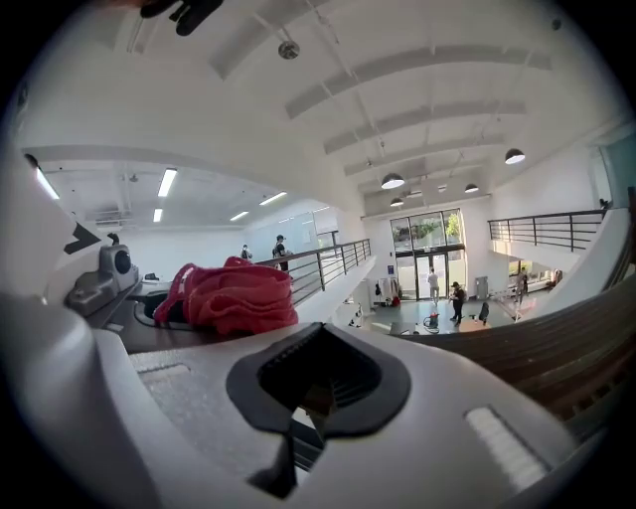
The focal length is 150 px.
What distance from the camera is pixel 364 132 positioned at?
9.839 feet

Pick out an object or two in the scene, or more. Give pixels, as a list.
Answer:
- handrail (556, 343)
- cloth (234, 296)

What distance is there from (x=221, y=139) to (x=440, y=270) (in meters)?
8.663

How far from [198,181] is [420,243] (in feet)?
29.437

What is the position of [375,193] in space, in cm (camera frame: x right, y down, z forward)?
(253.8, -278.5, 680.8)

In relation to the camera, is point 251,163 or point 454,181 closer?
point 251,163

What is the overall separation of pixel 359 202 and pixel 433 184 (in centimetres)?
311.8

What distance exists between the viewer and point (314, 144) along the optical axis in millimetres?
3149

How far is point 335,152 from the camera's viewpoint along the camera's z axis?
3712 millimetres

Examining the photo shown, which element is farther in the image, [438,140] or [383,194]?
[383,194]

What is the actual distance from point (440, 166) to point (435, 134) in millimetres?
2008

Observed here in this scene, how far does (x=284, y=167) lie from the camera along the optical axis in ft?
7.181

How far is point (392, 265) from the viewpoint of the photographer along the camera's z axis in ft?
22.740

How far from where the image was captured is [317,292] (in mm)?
2869

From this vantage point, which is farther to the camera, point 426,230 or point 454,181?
point 426,230

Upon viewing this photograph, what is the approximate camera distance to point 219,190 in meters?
4.238

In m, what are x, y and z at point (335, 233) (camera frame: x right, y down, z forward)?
(0.716, -1.002, 8.470)

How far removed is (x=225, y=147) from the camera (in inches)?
51.02
